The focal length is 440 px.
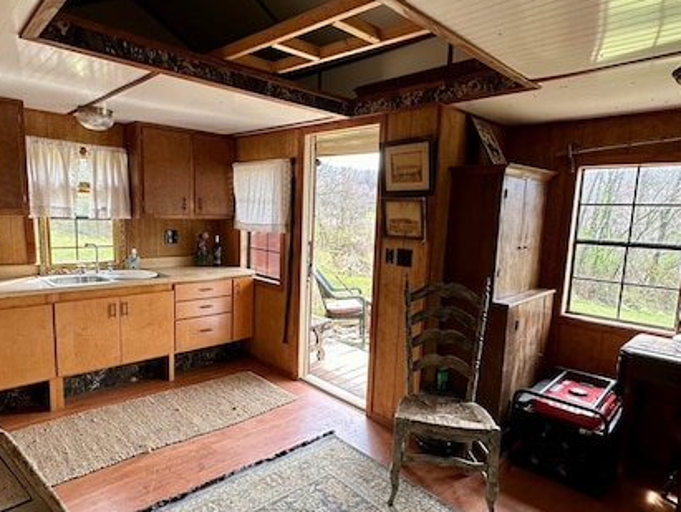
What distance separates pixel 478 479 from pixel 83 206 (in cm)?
357

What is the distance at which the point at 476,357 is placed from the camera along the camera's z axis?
8.27ft

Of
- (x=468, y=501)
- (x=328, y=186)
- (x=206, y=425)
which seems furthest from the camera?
(x=328, y=186)

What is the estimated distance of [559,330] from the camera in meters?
3.24

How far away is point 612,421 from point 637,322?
766 mm

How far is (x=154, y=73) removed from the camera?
2.20m

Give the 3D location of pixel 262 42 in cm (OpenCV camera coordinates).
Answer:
(-38, -102, 213)

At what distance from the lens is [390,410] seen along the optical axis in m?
3.16

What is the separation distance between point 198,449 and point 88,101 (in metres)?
2.45

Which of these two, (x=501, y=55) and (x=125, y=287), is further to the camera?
(x=125, y=287)

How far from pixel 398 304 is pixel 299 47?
1733mm

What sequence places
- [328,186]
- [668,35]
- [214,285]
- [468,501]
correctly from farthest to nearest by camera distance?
[328,186] → [214,285] → [468,501] → [668,35]

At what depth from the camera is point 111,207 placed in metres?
3.71

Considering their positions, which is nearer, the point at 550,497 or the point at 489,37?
the point at 489,37

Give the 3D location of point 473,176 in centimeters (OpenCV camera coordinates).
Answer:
(82, -49, 282)

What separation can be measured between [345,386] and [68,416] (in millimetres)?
2188

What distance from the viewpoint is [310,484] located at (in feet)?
7.92

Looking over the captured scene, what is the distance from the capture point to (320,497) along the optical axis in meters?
2.31

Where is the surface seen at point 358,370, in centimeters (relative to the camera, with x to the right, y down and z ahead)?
(17, 117, 441)

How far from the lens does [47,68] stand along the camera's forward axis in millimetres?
2236

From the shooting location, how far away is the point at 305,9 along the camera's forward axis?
9.39 feet

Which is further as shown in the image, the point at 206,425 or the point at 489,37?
the point at 206,425

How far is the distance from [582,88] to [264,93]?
5.74 feet
